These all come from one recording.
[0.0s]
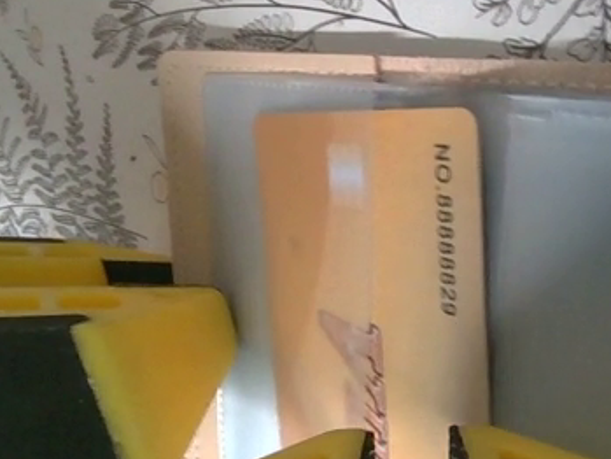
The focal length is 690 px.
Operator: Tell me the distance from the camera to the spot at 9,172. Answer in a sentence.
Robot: The spot at 9,172 sits about 244 millimetres away.
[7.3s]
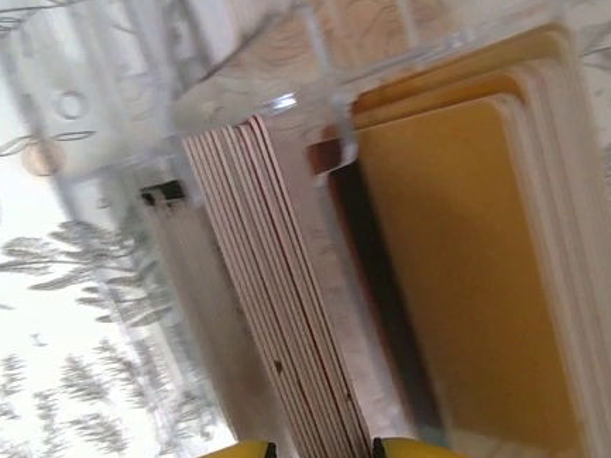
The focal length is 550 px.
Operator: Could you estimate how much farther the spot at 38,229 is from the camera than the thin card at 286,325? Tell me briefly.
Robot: 58 millimetres farther.
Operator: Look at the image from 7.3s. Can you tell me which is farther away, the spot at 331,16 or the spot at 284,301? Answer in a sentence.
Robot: I think the spot at 331,16.
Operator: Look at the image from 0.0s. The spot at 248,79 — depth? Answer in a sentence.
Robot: It's about 134 millimetres away.
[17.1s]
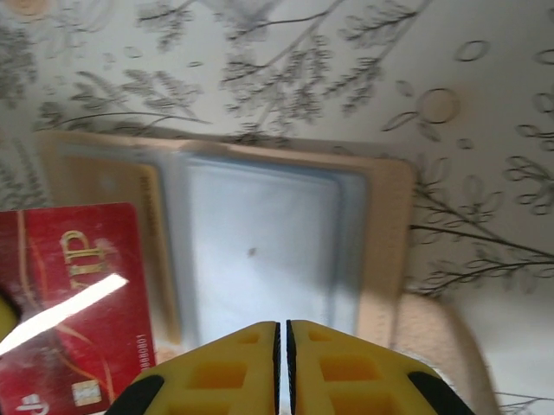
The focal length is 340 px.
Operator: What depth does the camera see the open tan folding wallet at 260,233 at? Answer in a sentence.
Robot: I'd estimate 113 millimetres.
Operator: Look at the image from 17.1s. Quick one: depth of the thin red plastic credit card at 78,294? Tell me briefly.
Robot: Estimated at 118 millimetres.
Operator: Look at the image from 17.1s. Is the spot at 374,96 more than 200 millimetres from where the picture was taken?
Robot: Nope.
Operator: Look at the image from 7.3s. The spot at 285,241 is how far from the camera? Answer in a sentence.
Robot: Its depth is about 87 millimetres.
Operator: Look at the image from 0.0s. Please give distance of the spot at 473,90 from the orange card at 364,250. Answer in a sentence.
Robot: That's roughly 31 millimetres.
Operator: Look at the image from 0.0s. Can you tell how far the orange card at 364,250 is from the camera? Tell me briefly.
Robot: Looks like 112 millimetres.
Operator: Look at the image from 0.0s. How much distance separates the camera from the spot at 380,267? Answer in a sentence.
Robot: It's about 110 millimetres away.
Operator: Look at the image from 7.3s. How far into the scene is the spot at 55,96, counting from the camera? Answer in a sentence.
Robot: The depth is 145 millimetres.
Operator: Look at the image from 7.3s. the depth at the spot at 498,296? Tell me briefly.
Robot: About 83 millimetres from the camera.
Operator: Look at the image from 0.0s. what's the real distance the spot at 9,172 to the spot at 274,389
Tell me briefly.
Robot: Roughly 148 millimetres.
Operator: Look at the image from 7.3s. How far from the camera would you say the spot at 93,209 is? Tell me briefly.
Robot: About 149 millimetres.
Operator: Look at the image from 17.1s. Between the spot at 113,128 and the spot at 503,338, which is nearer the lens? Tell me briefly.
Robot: Looks like the spot at 503,338.
